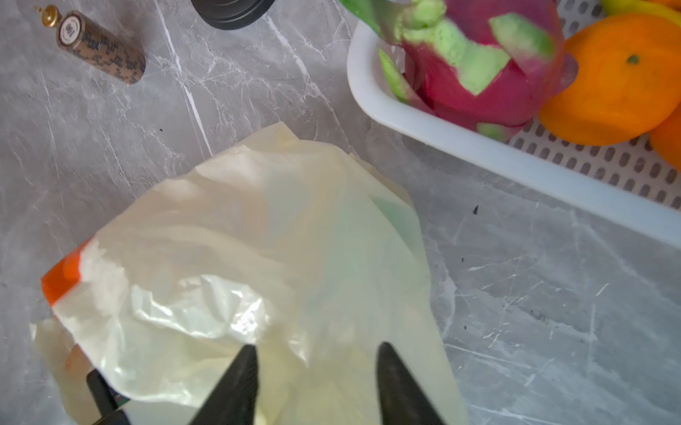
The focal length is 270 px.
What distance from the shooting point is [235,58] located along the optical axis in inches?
11.24

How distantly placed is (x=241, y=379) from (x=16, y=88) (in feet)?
1.828

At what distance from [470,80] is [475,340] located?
0.191 m

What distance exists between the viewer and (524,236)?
23.4 cm

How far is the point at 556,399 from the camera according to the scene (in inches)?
8.94

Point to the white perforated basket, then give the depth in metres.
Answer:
(485, 153), 0.142 metres

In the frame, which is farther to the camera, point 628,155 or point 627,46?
point 628,155

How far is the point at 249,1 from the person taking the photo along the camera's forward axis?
10.61 inches

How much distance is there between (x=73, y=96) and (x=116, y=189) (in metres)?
0.145

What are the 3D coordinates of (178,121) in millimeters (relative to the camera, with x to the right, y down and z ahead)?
(-188, -99, 296)

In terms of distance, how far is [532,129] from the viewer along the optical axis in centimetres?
23.1

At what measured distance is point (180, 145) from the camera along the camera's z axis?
29.4 centimetres

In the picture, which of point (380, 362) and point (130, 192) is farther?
point (130, 192)

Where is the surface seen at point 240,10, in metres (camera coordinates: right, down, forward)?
(-0.106, -0.200, 0.272)

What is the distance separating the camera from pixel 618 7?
0.207 metres

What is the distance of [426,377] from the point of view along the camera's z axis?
15.7 cm

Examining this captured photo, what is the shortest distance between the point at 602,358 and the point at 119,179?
1.594 feet

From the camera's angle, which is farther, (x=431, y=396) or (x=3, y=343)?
(x=3, y=343)
